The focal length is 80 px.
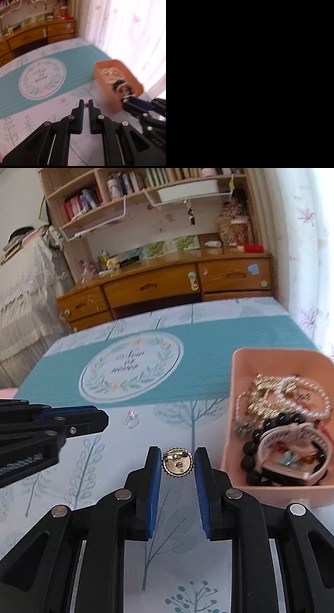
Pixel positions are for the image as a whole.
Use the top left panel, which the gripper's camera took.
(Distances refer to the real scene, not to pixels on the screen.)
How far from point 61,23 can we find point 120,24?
672mm

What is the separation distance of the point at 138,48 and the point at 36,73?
0.51m

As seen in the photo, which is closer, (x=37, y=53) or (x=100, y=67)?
(x=100, y=67)

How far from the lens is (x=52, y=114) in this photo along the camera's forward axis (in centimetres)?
19.4

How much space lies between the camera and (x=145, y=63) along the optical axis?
336mm

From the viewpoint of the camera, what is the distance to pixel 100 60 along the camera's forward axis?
1.135 ft

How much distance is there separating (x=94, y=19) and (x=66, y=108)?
2.246ft

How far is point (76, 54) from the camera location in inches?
14.21

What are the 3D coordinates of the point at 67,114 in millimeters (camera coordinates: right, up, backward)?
(-42, -87, -199)

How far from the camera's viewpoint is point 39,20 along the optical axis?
82.4 cm

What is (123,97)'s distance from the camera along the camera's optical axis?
0.678 feet

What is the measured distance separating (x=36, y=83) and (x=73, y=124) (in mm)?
241

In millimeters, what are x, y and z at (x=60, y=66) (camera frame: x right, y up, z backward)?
(-90, 65, -303)

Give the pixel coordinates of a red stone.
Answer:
(86, 105)

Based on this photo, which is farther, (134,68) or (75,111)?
(134,68)

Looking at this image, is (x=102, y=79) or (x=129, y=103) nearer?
(x=129, y=103)

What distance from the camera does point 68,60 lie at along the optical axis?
0.33 m

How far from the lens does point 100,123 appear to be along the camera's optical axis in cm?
7.3
